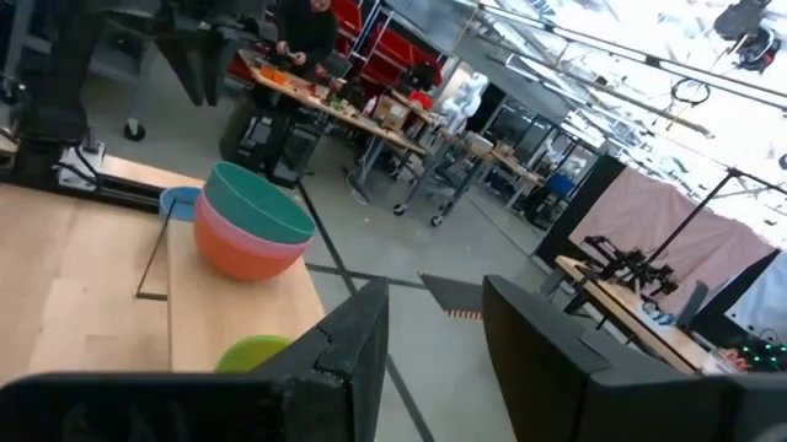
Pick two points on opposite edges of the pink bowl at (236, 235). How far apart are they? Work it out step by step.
Actual span ~ 12.5 cm
Edge pixels: (195, 207), (295, 255)
Span in the image = sqrt((295 - 195)**2 + (255 - 207)**2) = 111 px
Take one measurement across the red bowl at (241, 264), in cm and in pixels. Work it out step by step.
Actual span ~ 10.7 cm
Edge pixels: (194, 236), (280, 272)
Span in the image = sqrt((280 - 194)**2 + (272 - 236)**2) = 93 px
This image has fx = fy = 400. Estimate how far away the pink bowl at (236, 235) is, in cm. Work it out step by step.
Distance from the camera = focal length * actual span / span in the image = 400 * 12.5 / 111 = 45.0 cm
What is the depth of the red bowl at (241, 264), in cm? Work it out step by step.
Distance from the camera = focal length * actual span / span in the image = 400 * 10.7 / 93 = 46.0 cm
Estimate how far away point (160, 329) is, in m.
0.566
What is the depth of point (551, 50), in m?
4.916
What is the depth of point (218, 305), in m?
0.460
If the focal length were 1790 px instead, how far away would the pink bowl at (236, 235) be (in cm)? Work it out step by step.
Distance from the camera = focal length * actual span / span in the image = 1790 * 12.5 / 111 = 201.6 cm
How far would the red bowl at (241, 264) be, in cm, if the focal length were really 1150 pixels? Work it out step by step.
Distance from the camera = focal length * actual span / span in the image = 1150 * 10.7 / 93 = 132.3 cm
